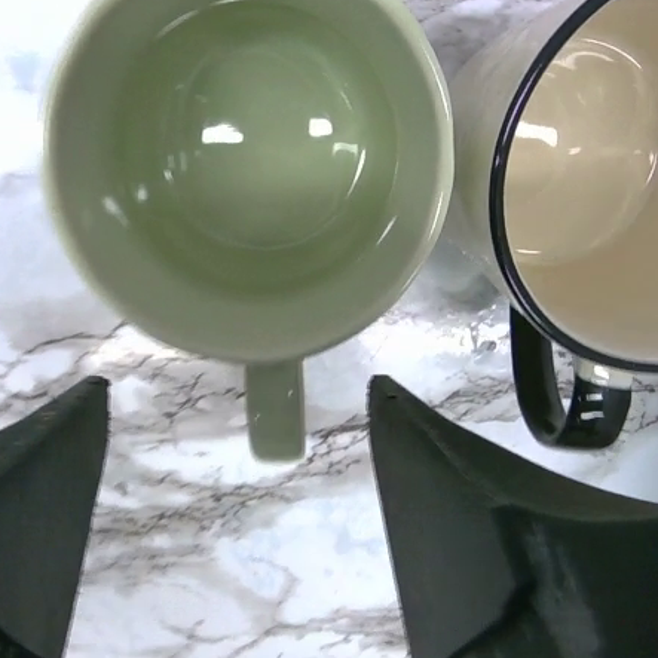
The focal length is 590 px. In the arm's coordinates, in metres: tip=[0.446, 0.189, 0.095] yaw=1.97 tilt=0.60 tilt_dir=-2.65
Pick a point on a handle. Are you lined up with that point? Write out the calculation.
Handle: at (275, 383)
Spot straight below the gripper: (237, 390)
Error right in the image ≈ 0.010 m
Error up in the image ≈ 0.002 m
Image right, in the arm's axes = (cos(yaw), sin(yaw)) = (cos(1.97), sin(1.97)) = (-0.389, 0.921)
Image up, in the arm's axes = (-sin(yaw), cos(yaw)) = (-0.921, -0.389)
Move = error right × image right + error up × image up = 0.010 × (-0.389, 0.921) + 0.002 × (-0.921, -0.389) = (-0.006, 0.008) m
Goal = tip + move = (0.446, 0.189) + (-0.006, 0.008) = (0.440, 0.197) m
Distance to move = √((-0.006)² + 0.008²) = 0.010 m
Lined up (within 0.02 m)? 0.010 < 0.02, so yes
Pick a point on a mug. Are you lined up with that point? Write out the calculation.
Mug: at (251, 158)
Spot straight below the gripper: (237, 390)
Error right in the image ≈ -0.001 m
Error up in the image ≈ 0.057 m
Image right, in the arm's axes = (cos(yaw), sin(yaw)) = (cos(1.97), sin(1.97)) = (-0.389, 0.921)
Image up, in the arm's axes = (-sin(yaw), cos(yaw)) = (-0.921, -0.389)
Move = error right × image right + error up × image up = -0.001 × (-0.389, 0.921) + 0.057 × (-0.921, -0.389) = (-0.052, -0.023) m
Goal = tip + move = (0.446, 0.189) + (-0.052, -0.023) = (0.394, 0.166) m
Distance to move = √((-0.052)² + (-0.023)²) = 0.057 m
Lined up (within 0.02 m)? 0.057 ≥ 0.02, so no
